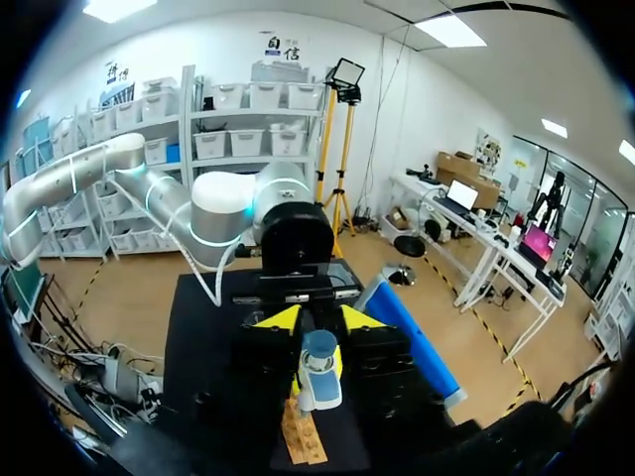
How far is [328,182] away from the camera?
2497mm

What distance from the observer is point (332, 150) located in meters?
2.296

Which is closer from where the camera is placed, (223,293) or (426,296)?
(223,293)

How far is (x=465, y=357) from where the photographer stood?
3.736 feet

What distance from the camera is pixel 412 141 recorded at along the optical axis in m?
2.566

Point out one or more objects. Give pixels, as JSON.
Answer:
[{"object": "rack", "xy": [302, 441]}]

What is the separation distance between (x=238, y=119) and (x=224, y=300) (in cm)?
180.6

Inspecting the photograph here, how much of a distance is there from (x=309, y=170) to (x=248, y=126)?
2.674 feet

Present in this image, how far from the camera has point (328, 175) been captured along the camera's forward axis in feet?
8.024

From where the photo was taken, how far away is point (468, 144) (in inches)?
113.57

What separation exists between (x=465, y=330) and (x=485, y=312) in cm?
42.6

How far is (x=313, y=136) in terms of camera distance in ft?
6.369

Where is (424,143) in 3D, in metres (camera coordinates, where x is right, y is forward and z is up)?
(1.512, 2.633, 1.315)

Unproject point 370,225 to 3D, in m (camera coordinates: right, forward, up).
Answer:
(0.665, 2.808, 0.092)

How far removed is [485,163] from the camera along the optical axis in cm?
323.9

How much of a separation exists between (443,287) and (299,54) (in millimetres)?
2908

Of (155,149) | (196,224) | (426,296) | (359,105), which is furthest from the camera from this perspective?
(359,105)

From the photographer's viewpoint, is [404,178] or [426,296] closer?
[426,296]
